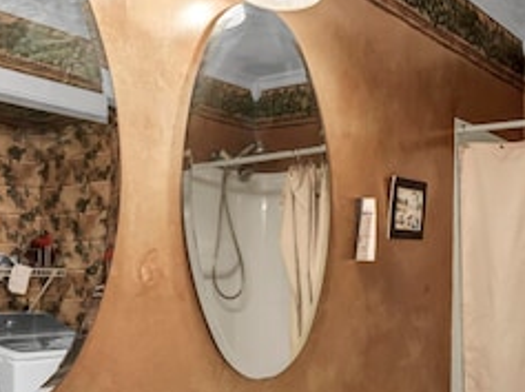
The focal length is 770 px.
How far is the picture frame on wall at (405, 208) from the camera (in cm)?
255.5
